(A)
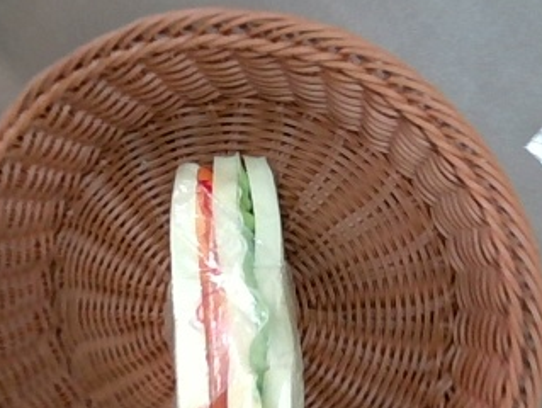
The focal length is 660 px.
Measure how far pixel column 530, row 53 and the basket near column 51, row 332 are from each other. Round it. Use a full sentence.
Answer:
The distance from pixel column 530, row 53 to the basket near column 51, row 332 is 11 inches.
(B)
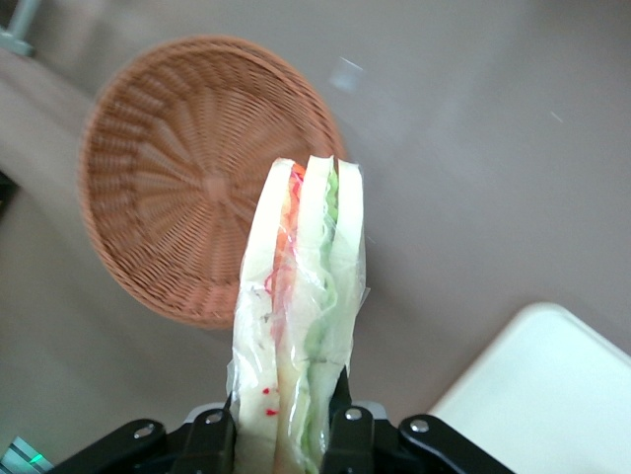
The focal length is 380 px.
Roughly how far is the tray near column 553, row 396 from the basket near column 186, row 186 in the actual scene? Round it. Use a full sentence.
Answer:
As the crow flies, the tray near column 553, row 396 to the basket near column 186, row 186 is 18 inches.
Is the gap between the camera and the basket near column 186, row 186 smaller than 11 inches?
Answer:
No
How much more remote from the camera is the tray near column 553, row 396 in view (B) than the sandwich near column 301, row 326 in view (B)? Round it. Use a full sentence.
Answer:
Measured from the camera, the tray near column 553, row 396 in view (B) sits behind the sandwich near column 301, row 326 in view (B) by 11 inches.
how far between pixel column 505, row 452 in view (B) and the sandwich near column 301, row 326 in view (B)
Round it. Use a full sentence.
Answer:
Pixel column 505, row 452 in view (B) and the sandwich near column 301, row 326 in view (B) are 16 inches apart.
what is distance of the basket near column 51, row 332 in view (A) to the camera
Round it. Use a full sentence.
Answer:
The camera is separated from the basket near column 51, row 332 in view (A) by 14 inches.
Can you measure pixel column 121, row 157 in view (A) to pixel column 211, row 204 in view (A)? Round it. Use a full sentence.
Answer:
A string stretched from pixel column 121, row 157 in view (A) to pixel column 211, row 204 in view (A) would measure 3 inches.
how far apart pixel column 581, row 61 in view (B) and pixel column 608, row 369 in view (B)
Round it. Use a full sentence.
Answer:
The straight-line distance between pixel column 581, row 61 in view (B) and pixel column 608, row 369 in view (B) is 12 inches.
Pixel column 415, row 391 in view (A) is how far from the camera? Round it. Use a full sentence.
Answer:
In camera coordinates, pixel column 415, row 391 in view (A) has a depth of 13 inches.
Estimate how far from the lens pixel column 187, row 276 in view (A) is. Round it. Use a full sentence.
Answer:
The estimated depth of pixel column 187, row 276 in view (A) from the camera is 11 inches.
